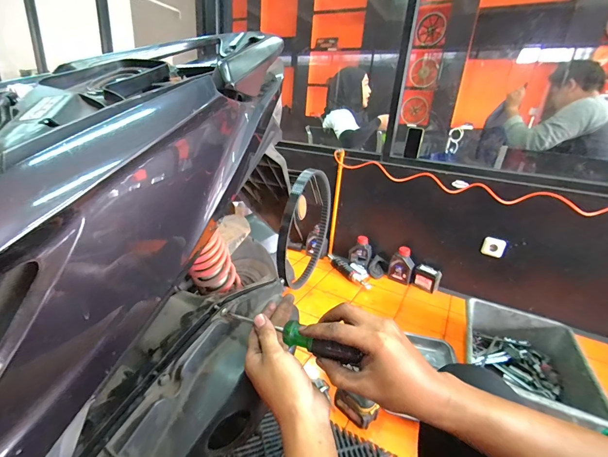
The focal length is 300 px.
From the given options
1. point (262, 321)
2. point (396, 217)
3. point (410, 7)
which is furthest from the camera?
point (396, 217)

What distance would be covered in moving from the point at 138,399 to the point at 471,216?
4.670ft

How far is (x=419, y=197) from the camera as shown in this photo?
1474mm

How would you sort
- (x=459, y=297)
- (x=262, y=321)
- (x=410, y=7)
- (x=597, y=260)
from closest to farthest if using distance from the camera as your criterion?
1. (x=262, y=321)
2. (x=597, y=260)
3. (x=410, y=7)
4. (x=459, y=297)

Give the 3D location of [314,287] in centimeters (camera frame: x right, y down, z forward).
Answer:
(5.3, 28.7, 144.3)

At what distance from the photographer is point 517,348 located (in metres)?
1.106

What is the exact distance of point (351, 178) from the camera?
1.626m

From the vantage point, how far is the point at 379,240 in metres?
1.739

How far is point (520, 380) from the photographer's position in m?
0.985

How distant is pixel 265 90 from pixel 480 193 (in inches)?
45.45

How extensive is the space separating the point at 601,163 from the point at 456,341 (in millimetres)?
998

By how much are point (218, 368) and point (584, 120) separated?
176.8 centimetres

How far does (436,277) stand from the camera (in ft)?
4.837

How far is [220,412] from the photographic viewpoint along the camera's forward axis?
32.4 centimetres

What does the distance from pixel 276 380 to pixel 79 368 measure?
0.549ft

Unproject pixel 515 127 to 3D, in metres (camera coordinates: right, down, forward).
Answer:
(1.048, -0.501, 1.467)

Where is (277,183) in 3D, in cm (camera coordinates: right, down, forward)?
(-5.6, -9.7, 63.3)

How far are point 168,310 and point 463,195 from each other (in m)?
1.295

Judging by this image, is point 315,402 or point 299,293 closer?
point 315,402

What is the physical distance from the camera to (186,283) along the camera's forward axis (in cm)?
47.0

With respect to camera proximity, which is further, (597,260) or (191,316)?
(597,260)

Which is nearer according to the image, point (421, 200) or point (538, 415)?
point (538, 415)

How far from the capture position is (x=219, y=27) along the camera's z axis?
1.888m
